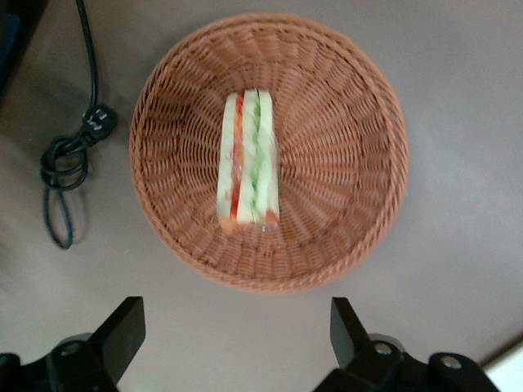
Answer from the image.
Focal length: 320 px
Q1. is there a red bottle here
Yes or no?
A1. no

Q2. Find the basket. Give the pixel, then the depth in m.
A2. column 342, row 147, 0.35 meters

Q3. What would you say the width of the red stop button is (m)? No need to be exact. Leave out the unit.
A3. not in frame

